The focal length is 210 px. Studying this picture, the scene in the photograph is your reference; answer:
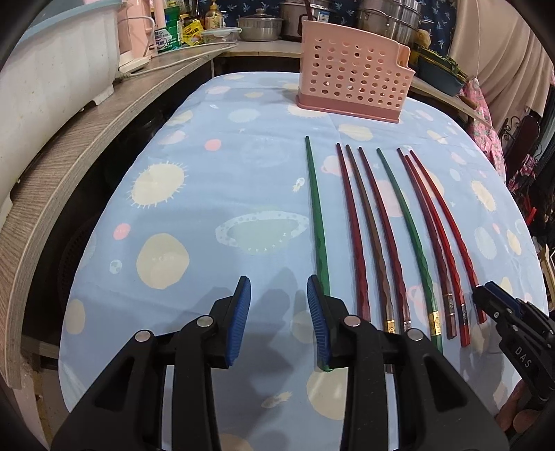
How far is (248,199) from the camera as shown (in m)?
0.185

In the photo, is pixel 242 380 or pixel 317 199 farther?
pixel 317 199

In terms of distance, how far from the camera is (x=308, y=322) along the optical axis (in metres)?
0.130

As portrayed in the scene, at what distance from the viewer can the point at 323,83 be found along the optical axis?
265mm

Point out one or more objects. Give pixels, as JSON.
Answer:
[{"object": "grey wood-grain counter", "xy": [69, 146]}]

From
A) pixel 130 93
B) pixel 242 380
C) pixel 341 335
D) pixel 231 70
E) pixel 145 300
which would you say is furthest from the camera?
pixel 231 70

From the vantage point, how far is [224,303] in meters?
0.092

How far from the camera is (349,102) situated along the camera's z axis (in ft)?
0.923

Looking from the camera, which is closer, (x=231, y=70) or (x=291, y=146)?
(x=291, y=146)

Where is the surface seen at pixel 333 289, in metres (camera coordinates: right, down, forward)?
(0.039, 0.046, 0.143)

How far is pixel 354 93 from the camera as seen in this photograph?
0.268 metres

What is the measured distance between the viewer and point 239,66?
535 millimetres

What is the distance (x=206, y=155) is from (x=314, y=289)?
186 millimetres

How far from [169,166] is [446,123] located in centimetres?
59.0

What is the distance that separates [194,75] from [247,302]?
53.5 centimetres

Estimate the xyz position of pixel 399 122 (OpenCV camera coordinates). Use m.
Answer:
(0.217, -0.185, 0.306)

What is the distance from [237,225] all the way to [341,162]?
133mm

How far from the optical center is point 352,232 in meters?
0.169
